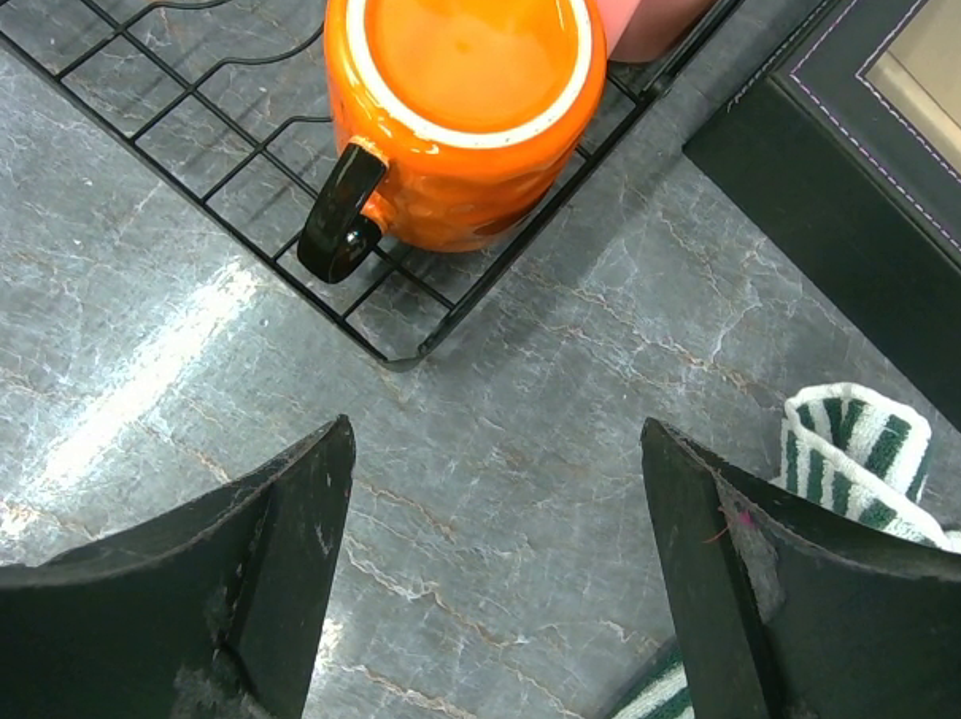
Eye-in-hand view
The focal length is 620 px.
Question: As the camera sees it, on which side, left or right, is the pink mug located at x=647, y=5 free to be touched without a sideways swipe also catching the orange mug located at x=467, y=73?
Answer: right

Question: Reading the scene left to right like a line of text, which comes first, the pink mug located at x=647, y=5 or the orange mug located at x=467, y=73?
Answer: the orange mug

